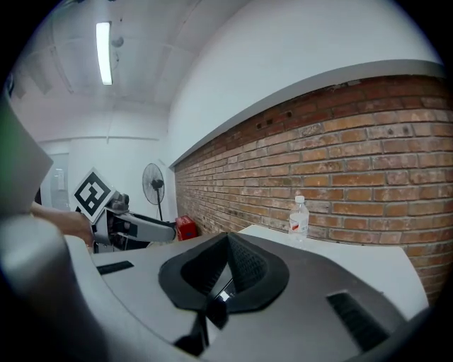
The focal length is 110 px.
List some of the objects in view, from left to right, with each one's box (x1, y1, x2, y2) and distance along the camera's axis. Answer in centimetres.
- black standing fan: [142, 163, 165, 221]; 187.2 cm
- red box: [176, 216, 197, 241]; 124.1 cm
- clear plastic bottle: [288, 196, 309, 242]; 32.0 cm

